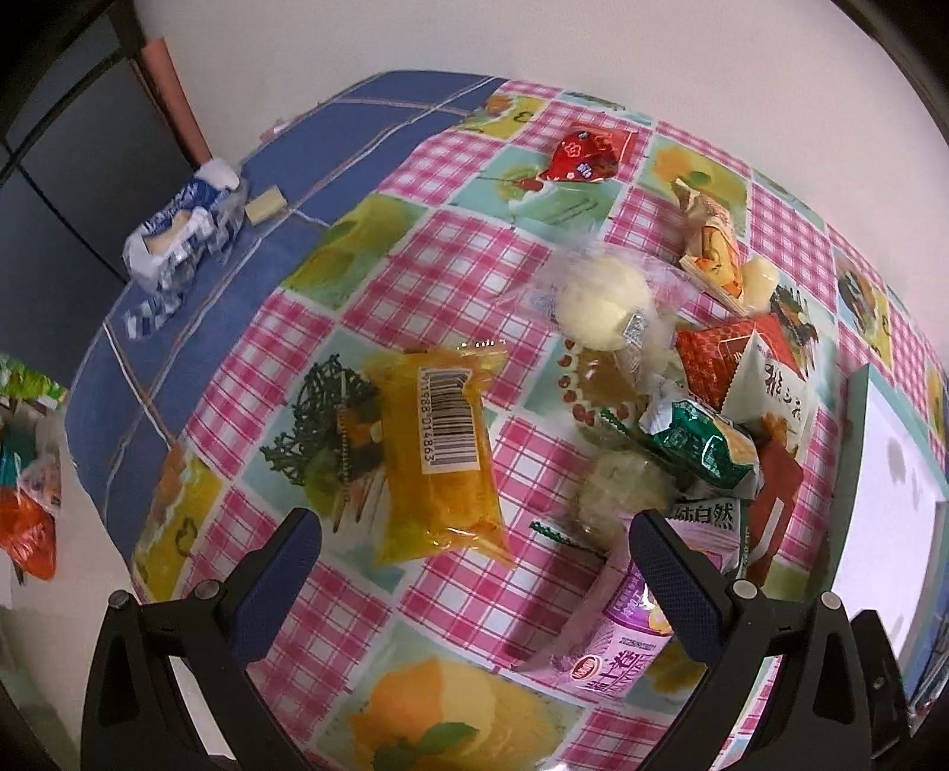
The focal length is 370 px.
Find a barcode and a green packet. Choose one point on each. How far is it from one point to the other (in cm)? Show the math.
Barcode: at (446, 421), depth ≈ 14.7 cm
Green packet: at (687, 429), depth ≈ 14.0 cm
Gap across the image ≈ 10.5 cm
Depth gap = 14.7 - 14.0 = 0.7 cm
Straight-line distance = √(gap across the image² + depth gap²) = √(10.5² + 0.7²) = 10.5 cm
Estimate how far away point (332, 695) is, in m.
0.143
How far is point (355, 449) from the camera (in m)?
0.190
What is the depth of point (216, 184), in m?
0.245
